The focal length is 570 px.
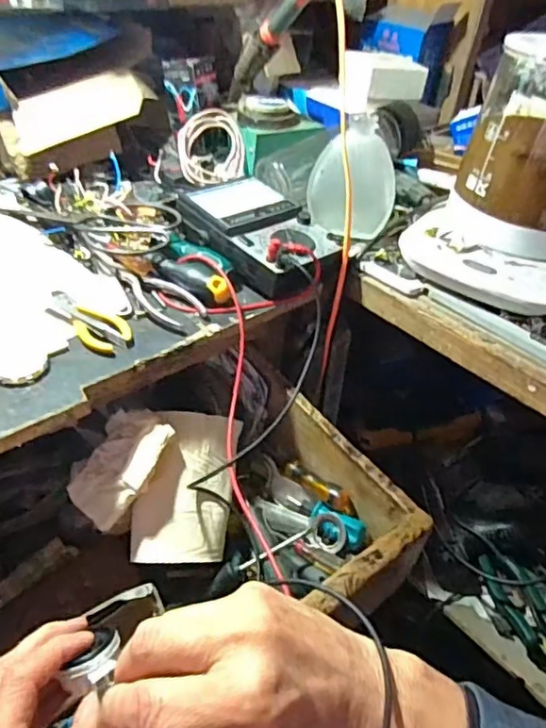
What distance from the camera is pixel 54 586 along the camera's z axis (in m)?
0.477

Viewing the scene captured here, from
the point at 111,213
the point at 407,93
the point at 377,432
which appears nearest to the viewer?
the point at 111,213

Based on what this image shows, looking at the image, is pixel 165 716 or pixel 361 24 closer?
pixel 165 716

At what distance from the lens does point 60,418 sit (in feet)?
1.424

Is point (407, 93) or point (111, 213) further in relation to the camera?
point (407, 93)

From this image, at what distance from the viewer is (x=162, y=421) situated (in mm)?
515

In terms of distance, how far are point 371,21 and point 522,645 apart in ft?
3.246

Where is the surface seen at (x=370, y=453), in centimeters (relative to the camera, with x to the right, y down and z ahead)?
(14.4, 13.0, 87.4)

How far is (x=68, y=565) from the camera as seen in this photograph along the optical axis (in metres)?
0.488

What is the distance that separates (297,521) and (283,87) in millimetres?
648

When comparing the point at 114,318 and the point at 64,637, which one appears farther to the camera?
the point at 114,318

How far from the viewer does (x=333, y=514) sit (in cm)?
55.4

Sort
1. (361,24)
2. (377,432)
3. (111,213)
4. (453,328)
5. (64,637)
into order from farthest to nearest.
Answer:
(361,24) > (377,432) > (111,213) > (453,328) > (64,637)

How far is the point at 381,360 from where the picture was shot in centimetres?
89.6

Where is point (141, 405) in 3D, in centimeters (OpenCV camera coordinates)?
(-14.3, 4.4, 61.9)

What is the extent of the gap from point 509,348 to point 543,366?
0.102 ft

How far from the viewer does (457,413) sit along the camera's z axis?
0.906 meters

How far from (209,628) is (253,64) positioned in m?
0.641

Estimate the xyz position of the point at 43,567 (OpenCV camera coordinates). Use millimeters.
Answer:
(-196, 172, 496)

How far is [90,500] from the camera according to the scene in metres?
0.498

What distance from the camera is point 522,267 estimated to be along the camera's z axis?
1.818 ft

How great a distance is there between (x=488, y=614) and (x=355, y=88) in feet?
2.332

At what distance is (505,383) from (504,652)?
38.4 cm
